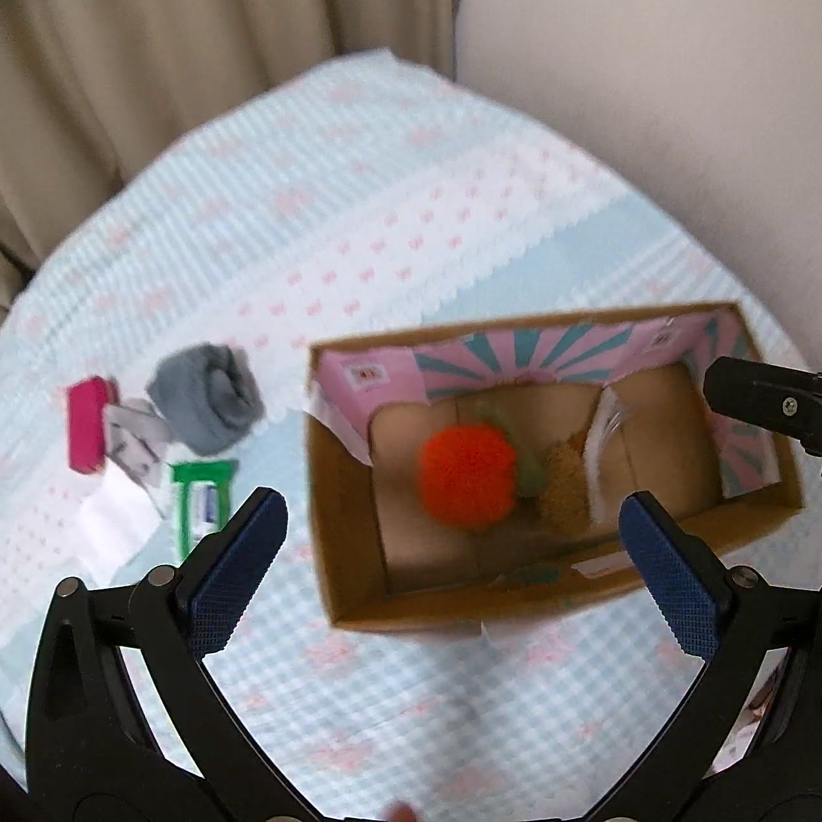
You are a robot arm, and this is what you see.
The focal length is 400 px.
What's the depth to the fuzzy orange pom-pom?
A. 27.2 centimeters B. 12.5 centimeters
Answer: A
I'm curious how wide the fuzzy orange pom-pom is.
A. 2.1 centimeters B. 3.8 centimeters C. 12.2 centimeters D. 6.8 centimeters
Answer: D
